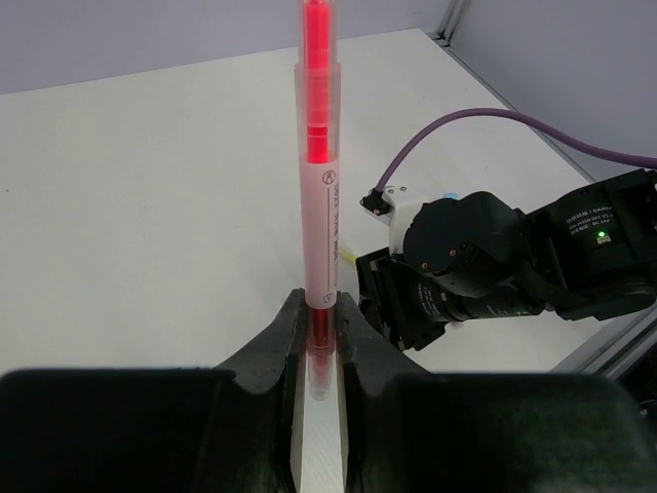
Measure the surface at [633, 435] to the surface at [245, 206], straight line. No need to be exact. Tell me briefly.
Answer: The 3D distance between the surface at [633, 435] and the surface at [245, 206] comes to 53 centimetres.
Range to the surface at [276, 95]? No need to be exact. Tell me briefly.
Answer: The range from the camera to the surface at [276, 95] is 68 centimetres.
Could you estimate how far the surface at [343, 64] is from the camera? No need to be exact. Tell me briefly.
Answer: The depth of the surface at [343, 64] is 76 centimetres.
